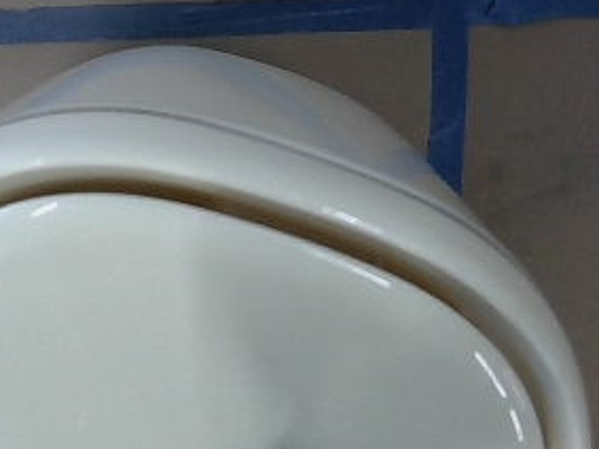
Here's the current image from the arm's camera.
Q1. Depth order question: does the glossy lid at (166, 373) come after the spot at (557, 64) going away from the camera? True or false?
A1. false

Q2. What's the depth of the spot at (367, 388) in this frame?
A2. 15.1cm

Q3. Under 30cm from the camera, the spot at (403, 447)? True or false?
A3. true

Q4. what is distance between the spot at (449, 286) and the glossy lid at (166, 373)
A4. 4.4cm

Q5. What is the direct line distance between the spot at (379, 238) and the spot at (66, 185)?
A5. 4.6cm

